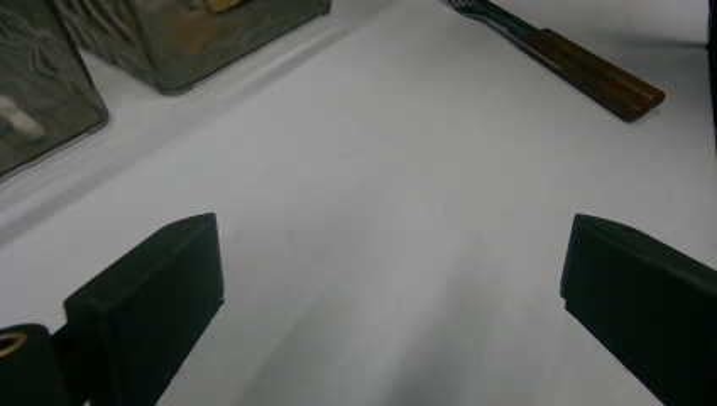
What's the z-distance of the spot at pixel (x=509, y=105) from the camera (m)? Digits only. Answer: 0.223
What's the z-distance of the spot at pixel (x=176, y=239) from the camera (m)? Digits only. Answer: 0.075
What's the z-distance of the spot at pixel (x=290, y=170) from the camera (m)? Digits only. Answer: 0.172
What's the z-distance of the spot at pixel (x=163, y=31) from the camera (m)? Digits only. Answer: 0.174
What's the z-distance of the spot at pixel (x=298, y=163) from the camera (m)? Digits only. Answer: 0.176
What's the z-distance of the spot at pixel (x=235, y=351) from the camera (m)? Digits only. Answer: 0.120
The spot at pixel (x=323, y=48) — depth (m)? Digits only. Answer: 0.242
